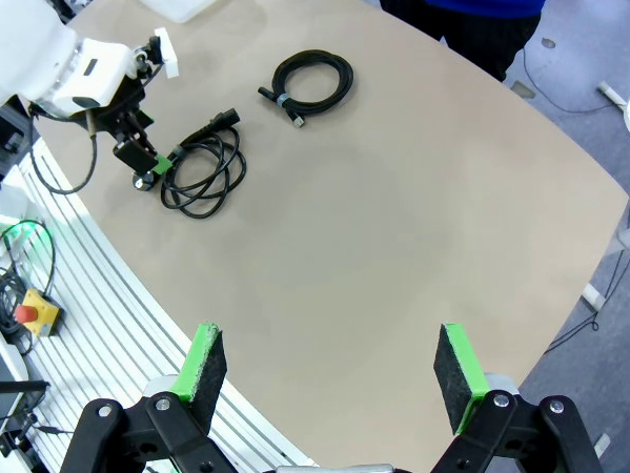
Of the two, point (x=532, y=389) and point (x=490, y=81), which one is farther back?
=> Point (x=532, y=389)
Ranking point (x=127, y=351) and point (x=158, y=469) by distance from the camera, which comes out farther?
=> Point (x=127, y=351)
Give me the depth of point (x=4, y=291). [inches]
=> 27.6 in
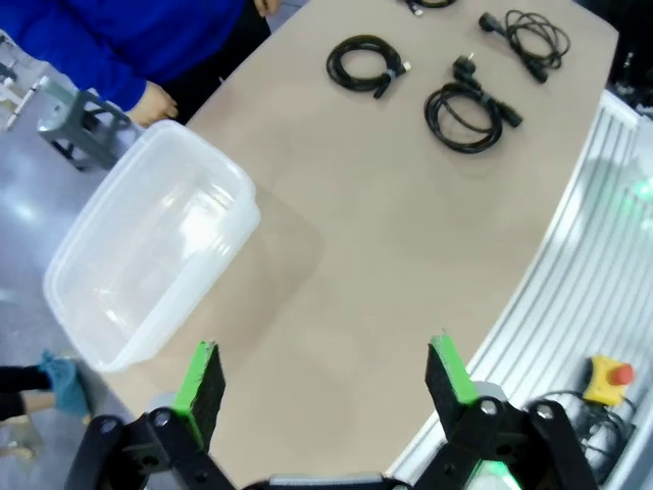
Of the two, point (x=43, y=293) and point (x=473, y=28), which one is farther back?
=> Point (x=43, y=293)
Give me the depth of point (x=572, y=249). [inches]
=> 23.5 in
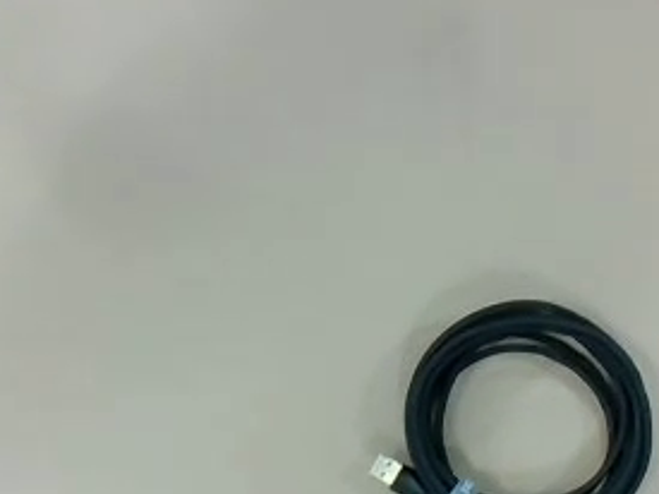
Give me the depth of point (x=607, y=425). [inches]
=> 16.6 in
